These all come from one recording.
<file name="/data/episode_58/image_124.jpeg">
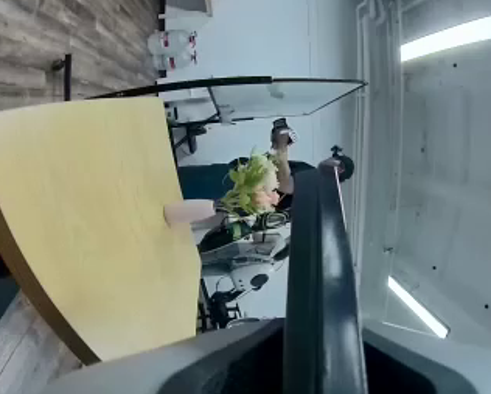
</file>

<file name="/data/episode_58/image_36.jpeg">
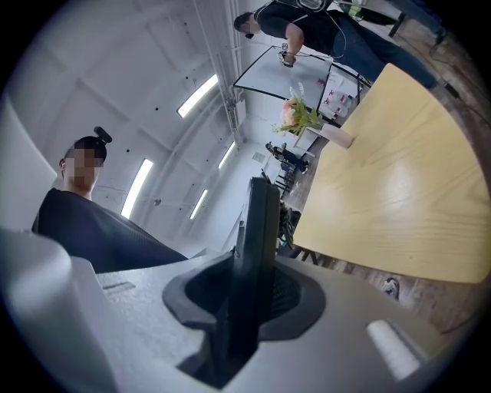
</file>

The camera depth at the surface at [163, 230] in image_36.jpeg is 3.3 m.
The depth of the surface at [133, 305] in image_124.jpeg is 0.4 m.
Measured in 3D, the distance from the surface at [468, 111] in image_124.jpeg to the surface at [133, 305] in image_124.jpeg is 3.6 m.
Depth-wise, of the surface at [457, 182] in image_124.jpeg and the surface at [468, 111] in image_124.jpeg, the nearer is the surface at [468, 111] in image_124.jpeg.
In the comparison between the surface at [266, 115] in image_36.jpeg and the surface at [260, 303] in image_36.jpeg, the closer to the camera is the surface at [260, 303] in image_36.jpeg.
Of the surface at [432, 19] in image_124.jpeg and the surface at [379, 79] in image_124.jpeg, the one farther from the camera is the surface at [379, 79] in image_124.jpeg.
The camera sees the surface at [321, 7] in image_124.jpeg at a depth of 3.0 m.
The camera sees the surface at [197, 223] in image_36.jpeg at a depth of 4.5 m.
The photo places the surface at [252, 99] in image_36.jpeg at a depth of 3.3 m.
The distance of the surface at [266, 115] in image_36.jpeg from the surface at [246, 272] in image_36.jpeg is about 4.8 m.
